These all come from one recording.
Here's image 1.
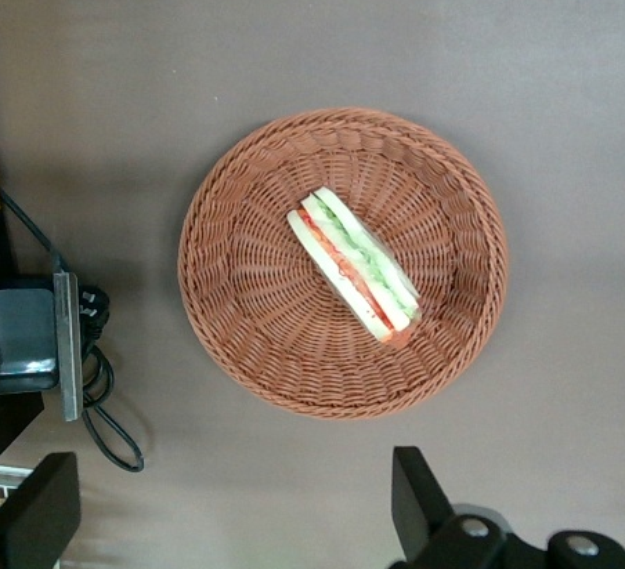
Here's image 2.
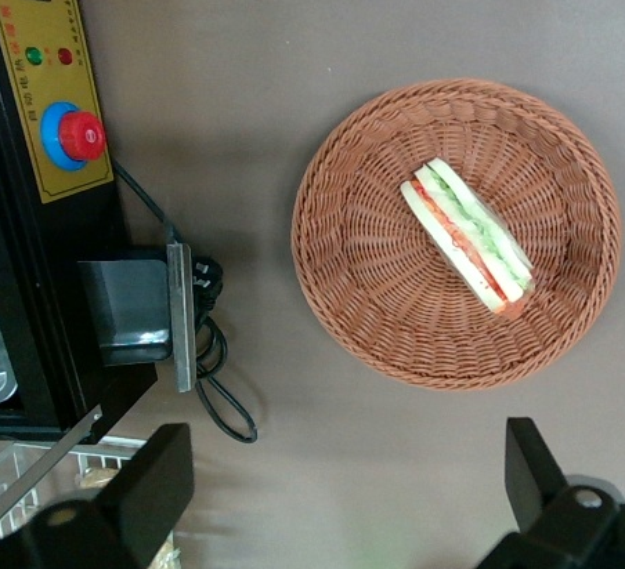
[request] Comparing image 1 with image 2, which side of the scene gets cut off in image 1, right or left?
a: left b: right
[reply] a
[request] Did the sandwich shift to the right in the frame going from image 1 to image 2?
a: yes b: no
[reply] a
